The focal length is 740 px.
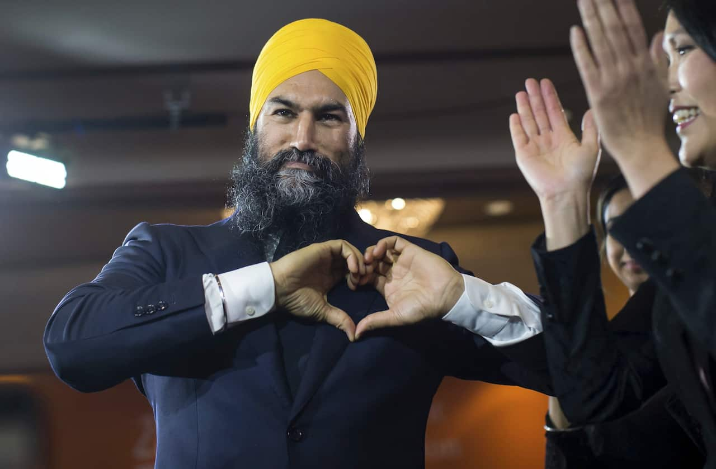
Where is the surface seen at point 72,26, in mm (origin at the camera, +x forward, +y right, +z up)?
(4176, -1615, 1179)

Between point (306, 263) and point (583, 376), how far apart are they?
62 centimetres

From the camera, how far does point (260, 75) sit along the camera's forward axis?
7.09 ft

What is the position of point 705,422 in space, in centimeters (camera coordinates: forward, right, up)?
(118, 55, -30)

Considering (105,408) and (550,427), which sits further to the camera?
(105,408)

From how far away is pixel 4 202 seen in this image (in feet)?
20.0

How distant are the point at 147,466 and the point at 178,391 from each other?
11.8ft

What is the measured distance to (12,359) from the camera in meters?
7.57

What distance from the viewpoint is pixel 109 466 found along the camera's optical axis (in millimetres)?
4902

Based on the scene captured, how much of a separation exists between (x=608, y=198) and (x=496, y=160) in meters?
3.38

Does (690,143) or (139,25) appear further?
(139,25)

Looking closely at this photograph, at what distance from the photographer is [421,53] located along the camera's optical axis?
4.50 m

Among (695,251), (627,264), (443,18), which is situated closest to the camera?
(695,251)

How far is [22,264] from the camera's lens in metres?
7.75

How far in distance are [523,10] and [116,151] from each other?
11.5 ft

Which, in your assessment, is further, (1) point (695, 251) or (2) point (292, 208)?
(2) point (292, 208)

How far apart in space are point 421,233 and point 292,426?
624 cm

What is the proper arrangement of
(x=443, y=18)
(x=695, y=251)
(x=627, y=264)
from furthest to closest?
(x=443, y=18) → (x=627, y=264) → (x=695, y=251)

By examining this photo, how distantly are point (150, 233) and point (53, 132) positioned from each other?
13.3 feet

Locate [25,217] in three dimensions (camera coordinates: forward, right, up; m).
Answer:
(6.95, -3.13, 0.16)

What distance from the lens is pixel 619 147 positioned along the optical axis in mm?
1123

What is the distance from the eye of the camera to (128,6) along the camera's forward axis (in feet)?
13.0

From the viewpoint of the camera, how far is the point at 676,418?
1.44 metres
